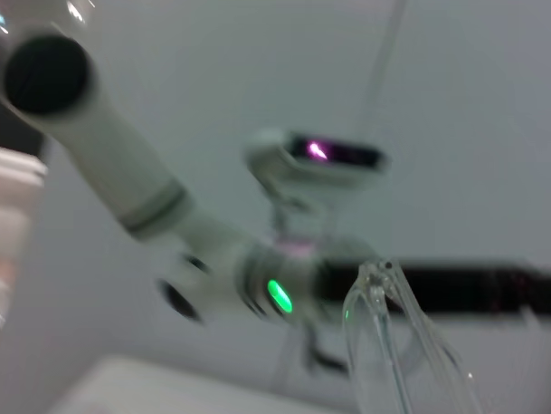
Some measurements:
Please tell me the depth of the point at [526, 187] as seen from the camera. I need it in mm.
708mm

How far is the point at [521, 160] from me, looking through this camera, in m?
0.705m

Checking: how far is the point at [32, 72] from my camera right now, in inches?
13.1in

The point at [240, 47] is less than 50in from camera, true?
yep

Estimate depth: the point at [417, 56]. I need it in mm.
693mm

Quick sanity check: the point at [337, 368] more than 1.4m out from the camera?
nope

